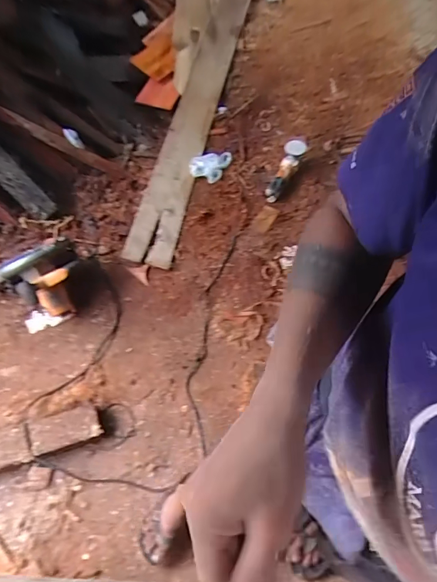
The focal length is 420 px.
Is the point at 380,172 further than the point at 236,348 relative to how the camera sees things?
No

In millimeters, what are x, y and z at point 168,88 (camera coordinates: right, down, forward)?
(-269, -1082, 2224)

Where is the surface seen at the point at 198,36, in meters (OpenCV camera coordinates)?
(-0.113, -1.459, 2.382)

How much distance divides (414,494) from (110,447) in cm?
118.6

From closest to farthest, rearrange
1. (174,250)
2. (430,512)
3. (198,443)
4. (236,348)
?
(430,512) → (198,443) → (236,348) → (174,250)

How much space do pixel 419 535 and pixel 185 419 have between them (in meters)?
1.12

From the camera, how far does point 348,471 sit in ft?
1.28

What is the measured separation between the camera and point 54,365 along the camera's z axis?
1.46m

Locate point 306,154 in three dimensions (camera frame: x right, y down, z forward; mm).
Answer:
(398, -619, 1885)

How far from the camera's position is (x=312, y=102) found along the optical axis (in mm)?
2153

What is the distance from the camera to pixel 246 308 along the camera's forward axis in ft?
5.03

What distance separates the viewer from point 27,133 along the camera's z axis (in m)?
1.73

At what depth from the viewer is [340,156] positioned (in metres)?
1.98

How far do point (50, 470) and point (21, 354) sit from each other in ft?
1.39

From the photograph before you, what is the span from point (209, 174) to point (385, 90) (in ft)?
4.08

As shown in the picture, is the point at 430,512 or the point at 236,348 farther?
the point at 236,348

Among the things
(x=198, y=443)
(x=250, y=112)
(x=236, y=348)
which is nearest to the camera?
(x=198, y=443)

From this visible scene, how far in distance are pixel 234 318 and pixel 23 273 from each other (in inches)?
29.22

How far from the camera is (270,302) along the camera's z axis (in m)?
1.55

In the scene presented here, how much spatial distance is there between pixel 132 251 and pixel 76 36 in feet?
3.84

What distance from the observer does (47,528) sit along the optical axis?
1.19m

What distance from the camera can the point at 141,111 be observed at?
207.0cm

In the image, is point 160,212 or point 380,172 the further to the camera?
point 160,212
